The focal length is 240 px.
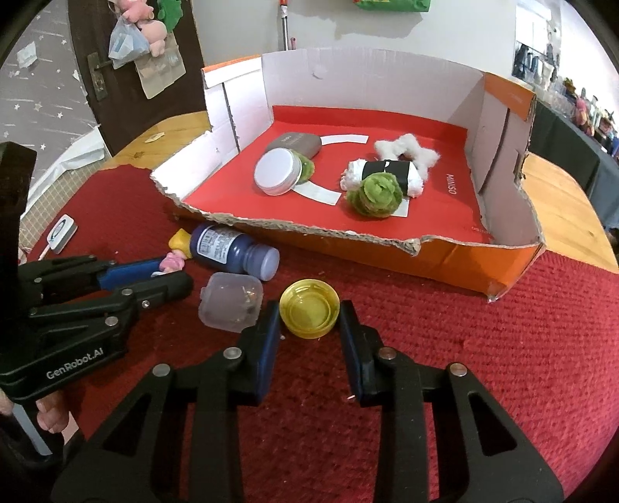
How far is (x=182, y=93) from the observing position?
1067mm

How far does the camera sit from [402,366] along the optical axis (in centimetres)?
6.9

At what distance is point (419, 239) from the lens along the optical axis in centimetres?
8.8

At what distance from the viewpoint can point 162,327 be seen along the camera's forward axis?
13.1 cm

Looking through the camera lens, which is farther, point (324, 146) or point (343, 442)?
point (324, 146)

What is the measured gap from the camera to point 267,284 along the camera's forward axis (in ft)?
0.476

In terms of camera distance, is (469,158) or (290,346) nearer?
(290,346)

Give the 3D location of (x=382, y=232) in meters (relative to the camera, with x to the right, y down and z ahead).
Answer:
(0.051, -0.010, 0.155)

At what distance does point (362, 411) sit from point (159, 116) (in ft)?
4.834

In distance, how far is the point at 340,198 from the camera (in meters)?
0.185

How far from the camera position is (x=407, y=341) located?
11.3cm

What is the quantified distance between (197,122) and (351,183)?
404 mm

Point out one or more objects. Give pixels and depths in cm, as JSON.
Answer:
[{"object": "upturned yellow cap", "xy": [310, 310], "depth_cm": 12.1}]

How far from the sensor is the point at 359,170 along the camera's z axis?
17.8 cm

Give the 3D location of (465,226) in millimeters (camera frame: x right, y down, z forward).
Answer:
(117, -16, 148)

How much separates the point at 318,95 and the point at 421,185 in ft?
0.607

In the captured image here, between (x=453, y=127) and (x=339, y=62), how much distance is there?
153mm

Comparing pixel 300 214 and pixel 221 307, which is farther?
pixel 300 214
